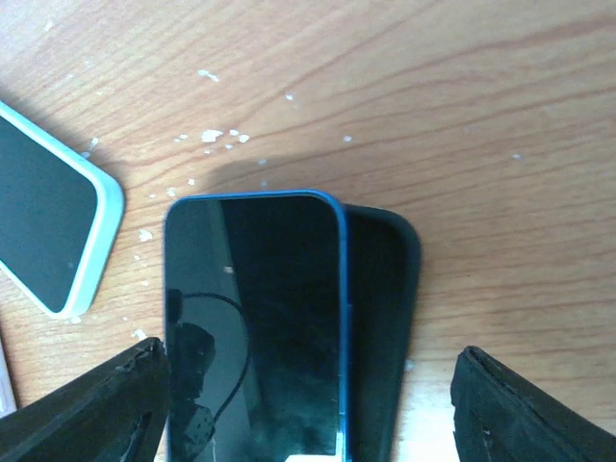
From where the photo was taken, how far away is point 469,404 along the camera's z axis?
8.6cm

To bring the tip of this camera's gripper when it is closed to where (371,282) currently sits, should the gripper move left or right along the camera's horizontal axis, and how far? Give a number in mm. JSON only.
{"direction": "right", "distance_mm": 18}

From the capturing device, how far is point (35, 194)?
0.188m

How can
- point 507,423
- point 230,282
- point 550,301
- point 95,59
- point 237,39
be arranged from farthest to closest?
point 95,59
point 237,39
point 230,282
point 550,301
point 507,423

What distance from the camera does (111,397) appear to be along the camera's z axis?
0.227 ft

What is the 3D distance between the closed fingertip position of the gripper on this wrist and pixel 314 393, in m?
0.025

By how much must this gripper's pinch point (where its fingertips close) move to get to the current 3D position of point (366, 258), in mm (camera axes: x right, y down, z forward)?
(16, -24, 20)

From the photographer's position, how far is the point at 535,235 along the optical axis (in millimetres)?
106

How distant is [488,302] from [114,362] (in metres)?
0.100

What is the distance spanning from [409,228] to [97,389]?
0.090m

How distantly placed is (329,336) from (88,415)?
6.6cm

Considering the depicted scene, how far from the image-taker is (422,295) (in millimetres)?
120

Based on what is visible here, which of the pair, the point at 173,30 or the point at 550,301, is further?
the point at 173,30

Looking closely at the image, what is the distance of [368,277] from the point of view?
0.115 meters

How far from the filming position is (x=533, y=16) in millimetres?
106

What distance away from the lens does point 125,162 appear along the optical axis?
0.178m

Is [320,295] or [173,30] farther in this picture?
[173,30]

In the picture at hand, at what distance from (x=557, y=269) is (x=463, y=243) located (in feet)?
0.084

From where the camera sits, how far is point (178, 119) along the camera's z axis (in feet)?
0.536

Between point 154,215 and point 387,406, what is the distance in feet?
0.408

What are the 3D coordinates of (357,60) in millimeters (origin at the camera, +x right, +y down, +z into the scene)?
(17, -58, 129)

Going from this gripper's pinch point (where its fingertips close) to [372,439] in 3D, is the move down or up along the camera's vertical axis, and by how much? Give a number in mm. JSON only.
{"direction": "down", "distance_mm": 34}

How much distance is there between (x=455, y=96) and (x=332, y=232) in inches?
2.24

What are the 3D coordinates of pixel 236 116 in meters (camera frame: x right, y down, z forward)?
(-0.029, -0.045, 0.150)

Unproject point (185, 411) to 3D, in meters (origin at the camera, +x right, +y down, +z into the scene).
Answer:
(-0.044, 0.066, 0.135)

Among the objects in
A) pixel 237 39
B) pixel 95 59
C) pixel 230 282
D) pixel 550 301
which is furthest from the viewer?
pixel 95 59

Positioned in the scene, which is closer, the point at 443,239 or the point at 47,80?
the point at 443,239
